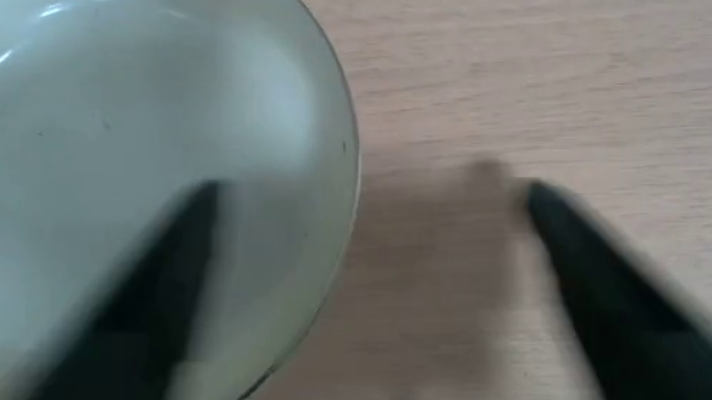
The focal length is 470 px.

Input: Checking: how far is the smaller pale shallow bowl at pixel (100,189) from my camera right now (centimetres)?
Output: 14 centimetres
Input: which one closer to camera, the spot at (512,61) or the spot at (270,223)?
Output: the spot at (270,223)
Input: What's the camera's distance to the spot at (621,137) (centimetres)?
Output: 15 centimetres
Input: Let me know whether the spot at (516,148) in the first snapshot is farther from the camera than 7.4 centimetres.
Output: yes
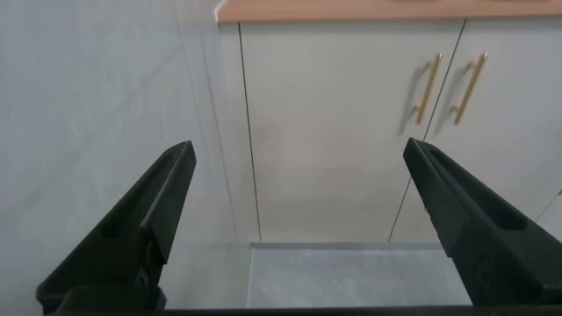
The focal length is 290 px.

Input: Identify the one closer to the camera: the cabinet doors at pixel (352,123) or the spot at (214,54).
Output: the spot at (214,54)
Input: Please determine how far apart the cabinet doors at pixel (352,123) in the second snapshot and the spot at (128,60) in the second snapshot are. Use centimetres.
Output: 48 centimetres
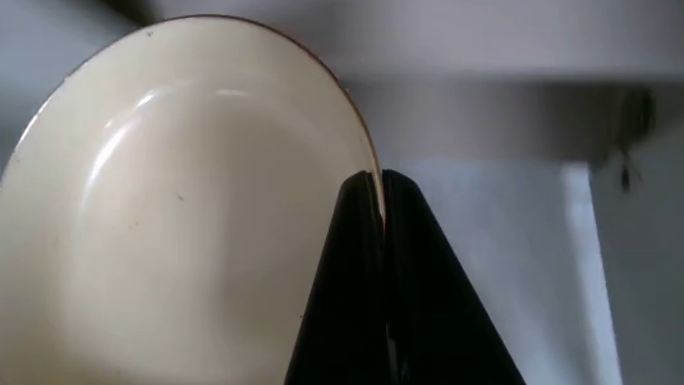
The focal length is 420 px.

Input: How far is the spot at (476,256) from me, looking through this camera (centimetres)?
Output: 61 centimetres
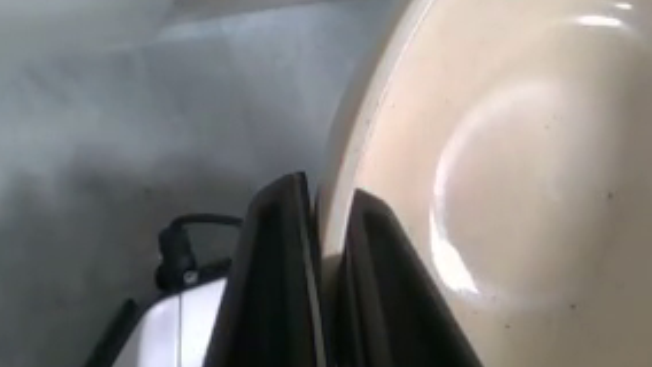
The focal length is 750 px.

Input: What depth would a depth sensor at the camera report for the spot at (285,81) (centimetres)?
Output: 83 centimetres
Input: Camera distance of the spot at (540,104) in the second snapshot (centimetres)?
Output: 59 centimetres
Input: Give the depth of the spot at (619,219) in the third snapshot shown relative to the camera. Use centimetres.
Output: 41 centimetres
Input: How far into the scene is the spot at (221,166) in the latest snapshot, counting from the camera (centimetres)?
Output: 79 centimetres
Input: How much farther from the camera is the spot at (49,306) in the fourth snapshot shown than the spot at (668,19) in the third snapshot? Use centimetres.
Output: 45 centimetres
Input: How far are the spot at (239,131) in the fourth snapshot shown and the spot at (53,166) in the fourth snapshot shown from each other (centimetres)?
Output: 20 centimetres
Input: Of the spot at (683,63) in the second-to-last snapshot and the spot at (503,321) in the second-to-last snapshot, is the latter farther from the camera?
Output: yes
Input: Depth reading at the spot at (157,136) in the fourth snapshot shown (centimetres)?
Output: 76 centimetres
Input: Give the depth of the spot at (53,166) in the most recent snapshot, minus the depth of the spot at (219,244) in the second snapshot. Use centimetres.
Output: 20 centimetres
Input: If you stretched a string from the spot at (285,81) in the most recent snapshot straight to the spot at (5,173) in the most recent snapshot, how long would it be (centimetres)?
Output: 31 centimetres
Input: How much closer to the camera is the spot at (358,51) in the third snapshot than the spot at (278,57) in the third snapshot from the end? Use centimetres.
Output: 20 centimetres
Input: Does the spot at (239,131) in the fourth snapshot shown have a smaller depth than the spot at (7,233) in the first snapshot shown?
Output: no
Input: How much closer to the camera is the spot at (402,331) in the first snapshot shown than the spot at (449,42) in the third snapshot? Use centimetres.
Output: 17 centimetres
